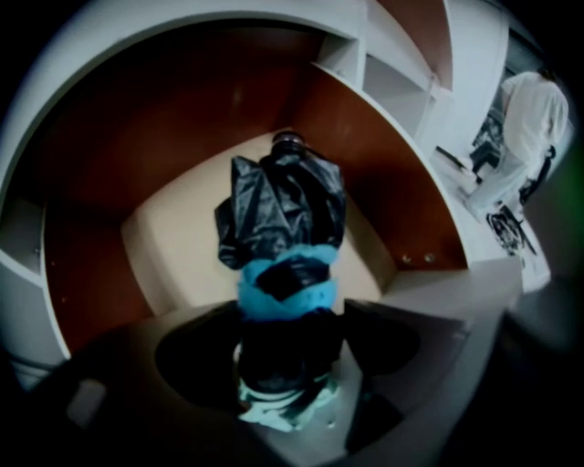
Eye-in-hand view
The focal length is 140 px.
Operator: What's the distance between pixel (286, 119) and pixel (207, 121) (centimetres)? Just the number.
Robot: 10.3
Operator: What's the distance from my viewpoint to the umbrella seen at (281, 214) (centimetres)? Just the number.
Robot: 10.7
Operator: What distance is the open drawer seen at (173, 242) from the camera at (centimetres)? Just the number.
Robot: 11.4
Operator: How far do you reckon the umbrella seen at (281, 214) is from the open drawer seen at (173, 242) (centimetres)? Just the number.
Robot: 11.4
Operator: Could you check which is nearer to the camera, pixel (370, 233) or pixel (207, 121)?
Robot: pixel (207, 121)
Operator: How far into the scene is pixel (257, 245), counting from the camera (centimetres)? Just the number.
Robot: 10.5
